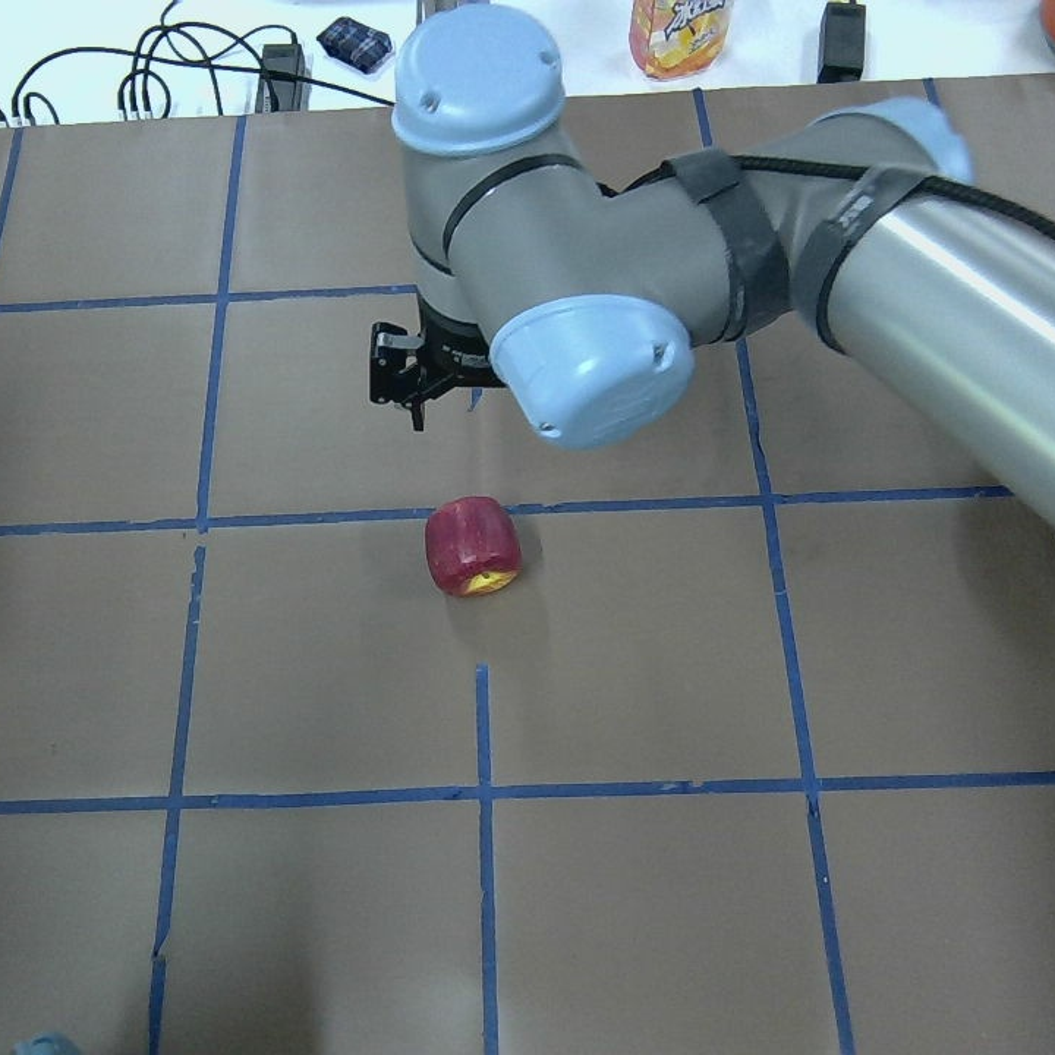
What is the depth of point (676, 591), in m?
0.844
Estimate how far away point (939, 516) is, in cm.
86.1
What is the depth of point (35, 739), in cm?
82.5
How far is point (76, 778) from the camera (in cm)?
80.6
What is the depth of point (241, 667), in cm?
83.7
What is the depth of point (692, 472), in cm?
88.8
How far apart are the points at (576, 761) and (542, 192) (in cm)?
48.5
